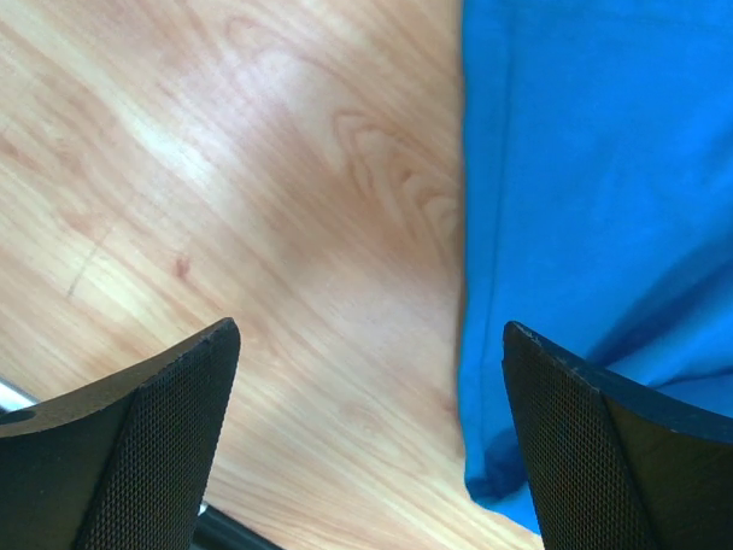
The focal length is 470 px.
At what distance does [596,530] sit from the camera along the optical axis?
87 mm

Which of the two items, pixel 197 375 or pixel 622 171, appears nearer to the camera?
pixel 197 375

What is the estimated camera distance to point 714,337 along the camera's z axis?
0.611ft

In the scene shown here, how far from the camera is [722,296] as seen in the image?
0.180 m

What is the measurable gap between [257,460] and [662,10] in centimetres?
22.7

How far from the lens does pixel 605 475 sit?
0.274ft

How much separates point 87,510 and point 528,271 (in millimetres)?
153

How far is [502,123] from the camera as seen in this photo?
157 mm

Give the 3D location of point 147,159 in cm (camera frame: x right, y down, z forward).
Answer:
(-7.4, -3.9, 15.8)

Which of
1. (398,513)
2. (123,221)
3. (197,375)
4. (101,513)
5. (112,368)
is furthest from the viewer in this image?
(398,513)

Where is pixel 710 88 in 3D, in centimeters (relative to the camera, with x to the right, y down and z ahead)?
(11.6, -6.3, 15.5)

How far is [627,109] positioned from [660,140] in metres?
0.017

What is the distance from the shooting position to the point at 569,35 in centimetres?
14.8

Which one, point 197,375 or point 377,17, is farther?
point 377,17

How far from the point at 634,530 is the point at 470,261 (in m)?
0.111

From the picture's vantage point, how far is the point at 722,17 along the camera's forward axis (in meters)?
0.147

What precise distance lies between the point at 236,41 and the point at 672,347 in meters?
0.198

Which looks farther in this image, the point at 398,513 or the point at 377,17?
the point at 398,513

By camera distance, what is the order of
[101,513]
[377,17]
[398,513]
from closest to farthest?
[101,513]
[377,17]
[398,513]

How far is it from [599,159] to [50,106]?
185 millimetres

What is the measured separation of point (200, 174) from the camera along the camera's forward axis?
161 millimetres

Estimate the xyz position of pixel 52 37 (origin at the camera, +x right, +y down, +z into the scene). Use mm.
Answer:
(-97, -73, 144)

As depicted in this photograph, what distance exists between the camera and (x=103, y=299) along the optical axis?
0.580ft
